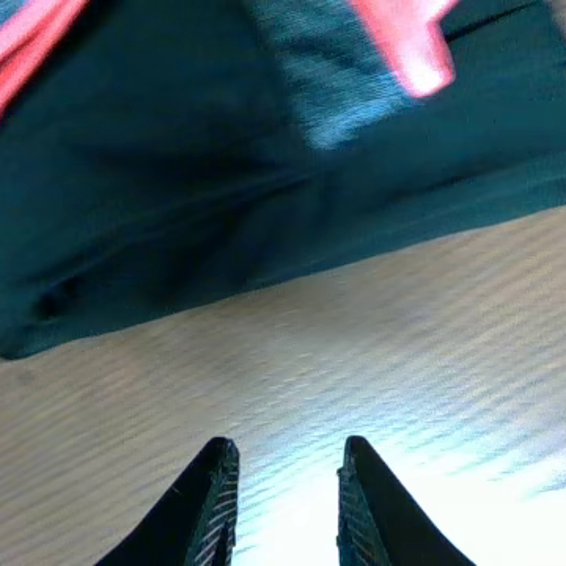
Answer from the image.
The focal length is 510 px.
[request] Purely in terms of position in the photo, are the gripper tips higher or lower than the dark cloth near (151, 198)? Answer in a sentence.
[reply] In the photo, the gripper tips appear lower than the dark cloth near (151, 198).
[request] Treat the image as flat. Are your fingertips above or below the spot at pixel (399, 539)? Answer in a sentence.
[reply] The fingertips appear above the spot at pixel (399, 539) in the image.
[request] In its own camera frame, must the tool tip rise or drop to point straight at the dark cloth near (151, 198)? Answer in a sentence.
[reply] Shift up.
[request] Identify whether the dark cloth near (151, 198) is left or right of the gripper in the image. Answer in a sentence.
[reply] It's left for the dark cloth near (151, 198).
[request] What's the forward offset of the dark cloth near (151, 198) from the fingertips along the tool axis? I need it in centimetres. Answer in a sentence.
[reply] The dark cloth near (151, 198) is 9.6 cm ahead.
